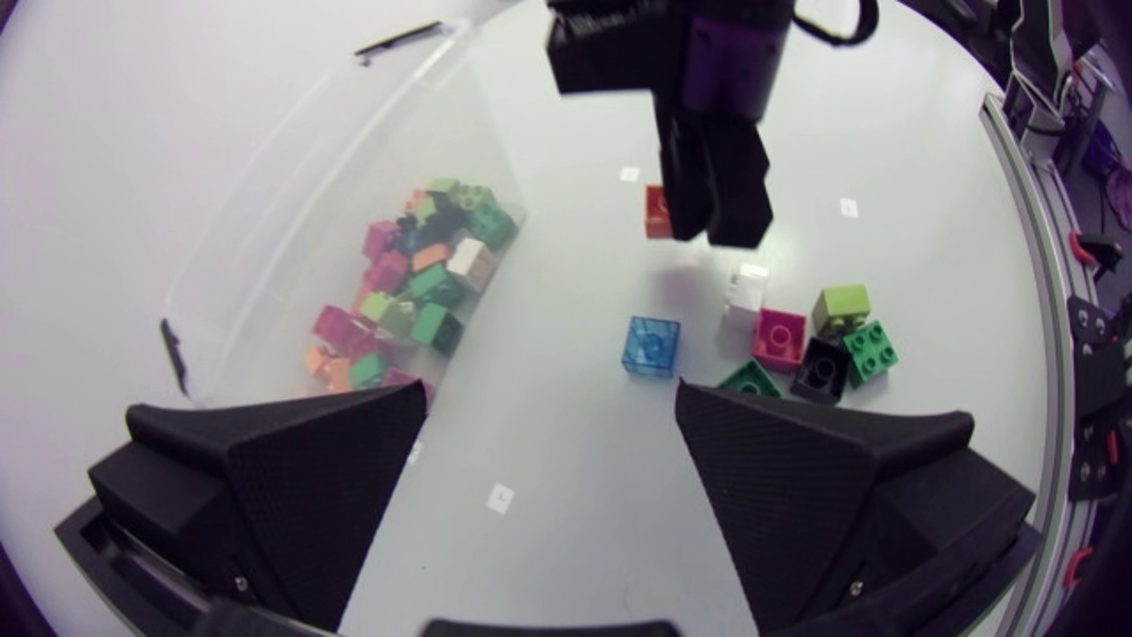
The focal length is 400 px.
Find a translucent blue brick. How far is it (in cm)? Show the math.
Location: (655, 335)
Edge pixels: (627, 342), (674, 351)
Size in the image = √((674 − 627)² + (351 − 342)²) = 48 px
Real size ≈ 3.0 cm
Distance = focal length × real size / size in the image = 400 × 3.0 / 48 = 25.0 cm
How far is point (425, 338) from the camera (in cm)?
27.1
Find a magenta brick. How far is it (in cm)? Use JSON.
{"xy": [382, 276], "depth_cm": 22.0}
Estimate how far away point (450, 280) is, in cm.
28.2
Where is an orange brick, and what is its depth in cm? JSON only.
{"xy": [434, 255], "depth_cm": 25.9}
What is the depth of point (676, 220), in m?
0.206
